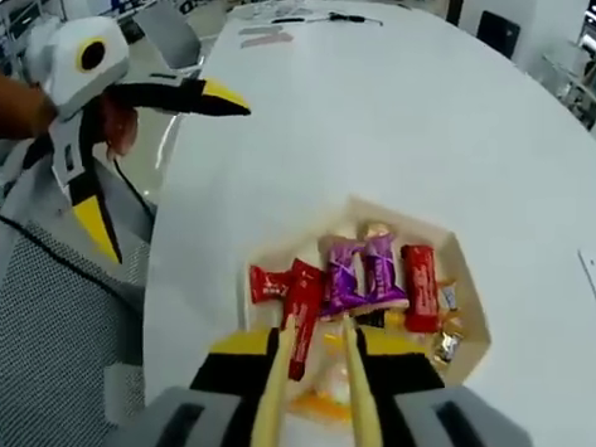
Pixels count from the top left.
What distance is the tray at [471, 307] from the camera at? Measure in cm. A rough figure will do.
19 cm.

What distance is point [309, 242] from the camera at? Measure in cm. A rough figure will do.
25 cm.

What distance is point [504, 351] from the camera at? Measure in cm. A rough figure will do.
18 cm.

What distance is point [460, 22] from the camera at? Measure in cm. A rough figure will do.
196 cm.

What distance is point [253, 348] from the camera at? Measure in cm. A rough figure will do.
9 cm.

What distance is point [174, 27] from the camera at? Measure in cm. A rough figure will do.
98 cm.

